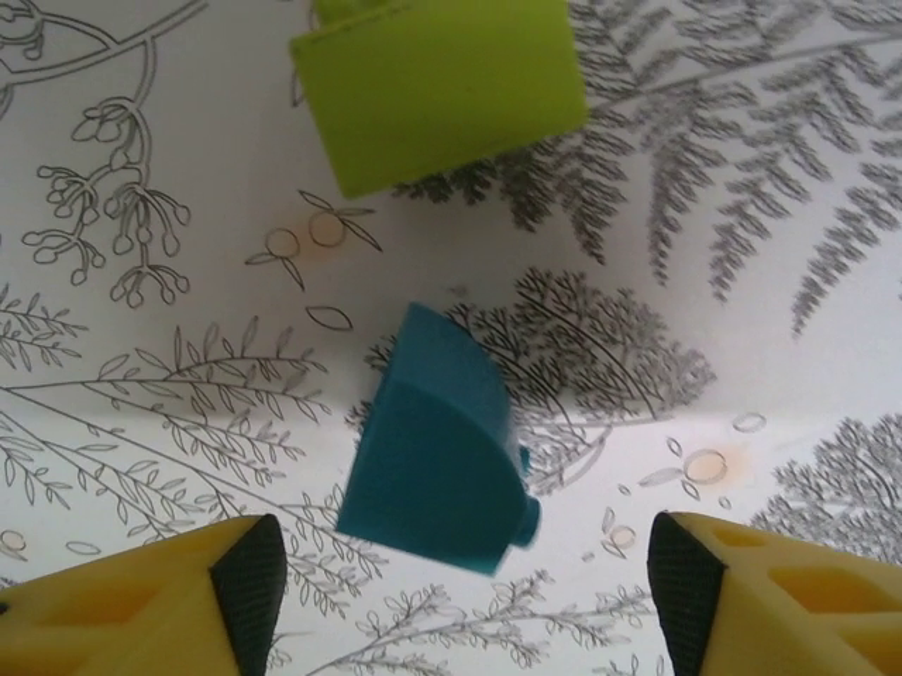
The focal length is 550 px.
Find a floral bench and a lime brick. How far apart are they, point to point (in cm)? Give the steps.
Floral bench: at (761, 466), depth ≈ 12.2 cm
Lime brick: at (439, 85), depth ≈ 6.3 cm
Offset in the image plane ≈ 9.1 cm
Depth offset = 12.2 − 6.3 = 5.9 cm
Total distance = √(offset in the image plane² + depth offset²) = √(9.1² + 5.9²) = 10.8 cm
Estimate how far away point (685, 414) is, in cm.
11.7
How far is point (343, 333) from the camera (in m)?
0.110
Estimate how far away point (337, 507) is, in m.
0.127
